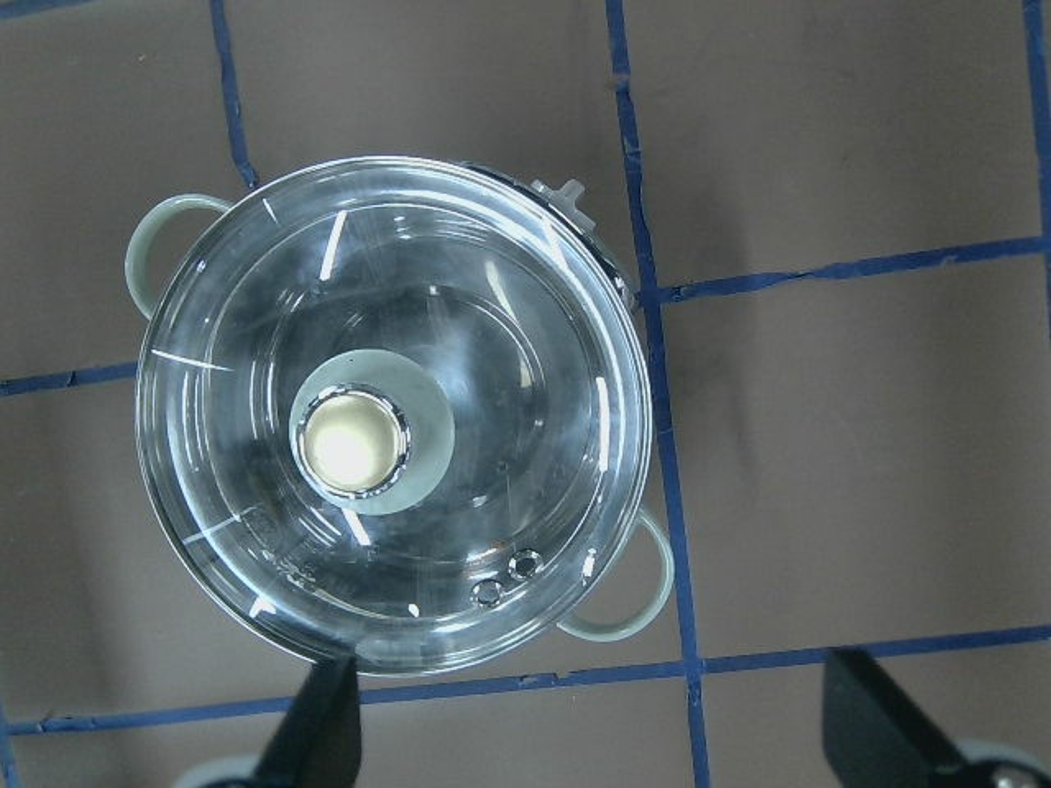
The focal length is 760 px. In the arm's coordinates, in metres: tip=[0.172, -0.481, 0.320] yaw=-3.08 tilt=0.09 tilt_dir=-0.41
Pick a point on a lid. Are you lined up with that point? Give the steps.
Lid: at (495, 329)
Going straight down, the gripper lands at: (590, 499)
Offset right in the picture ≈ -0.045 m
Offset up in the picture ≈ 0.079 m
Picture right, in the arm's axes = (cos(yaw), sin(yaw)) = (cos(-3.08), sin(-3.08)) = (-0.998, -0.062)
Picture up, in the arm's axes = (-sin(yaw), cos(yaw)) = (0.062, -0.998)
Move = offset right * picture right + offset up * picture up = -0.045 * (-0.998, -0.062) + 0.079 * (0.062, -0.998) = (0.050, -0.076) m
New position = tip + move = (0.172, -0.481) + (0.050, -0.076) = (0.222, -0.557) m
Length of the move = sqrt(0.050^2 + (-0.076)^2) = 0.091 m
Lined up (within 0.02 m)? 0.091 >= 0.02, so no
